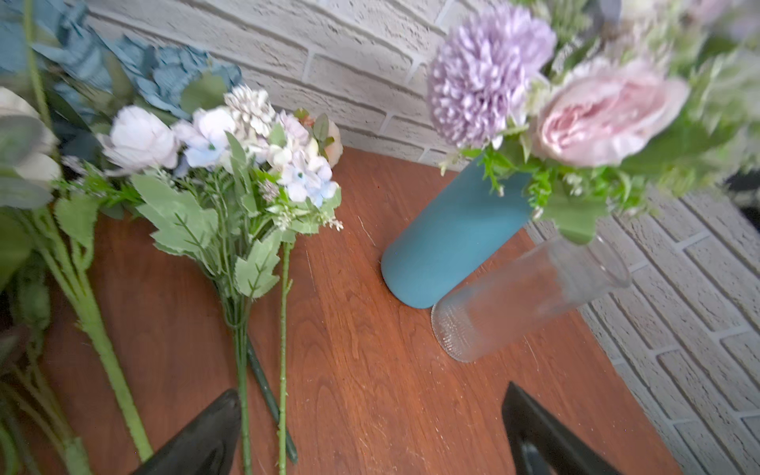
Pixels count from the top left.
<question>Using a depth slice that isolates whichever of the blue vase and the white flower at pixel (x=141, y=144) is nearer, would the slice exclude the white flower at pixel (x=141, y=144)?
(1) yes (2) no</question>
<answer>(2)</answer>
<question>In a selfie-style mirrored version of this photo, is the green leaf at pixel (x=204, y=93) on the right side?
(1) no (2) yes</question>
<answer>(2)</answer>
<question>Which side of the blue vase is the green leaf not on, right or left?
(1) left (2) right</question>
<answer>(2)</answer>
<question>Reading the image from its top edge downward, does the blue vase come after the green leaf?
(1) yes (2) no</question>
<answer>(1)</answer>
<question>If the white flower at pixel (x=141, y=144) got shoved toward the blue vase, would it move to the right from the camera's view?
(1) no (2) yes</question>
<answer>(2)</answer>
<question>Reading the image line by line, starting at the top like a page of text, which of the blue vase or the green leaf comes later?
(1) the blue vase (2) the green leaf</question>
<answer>(1)</answer>
